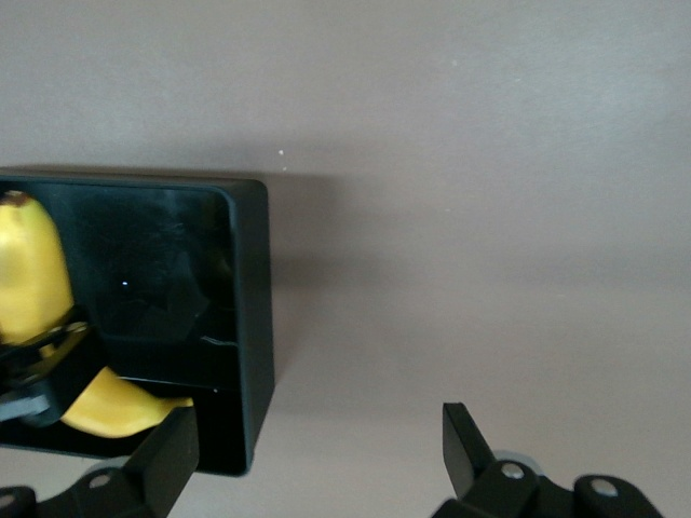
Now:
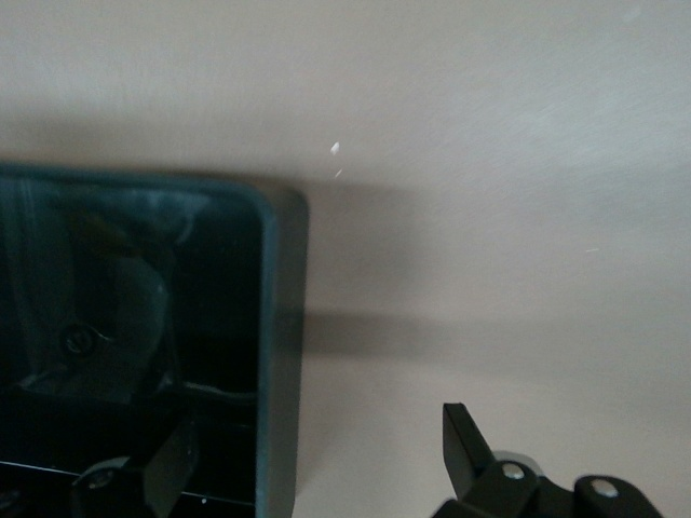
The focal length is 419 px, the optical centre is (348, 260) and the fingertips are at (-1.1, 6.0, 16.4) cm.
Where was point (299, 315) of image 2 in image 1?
[266, 259]
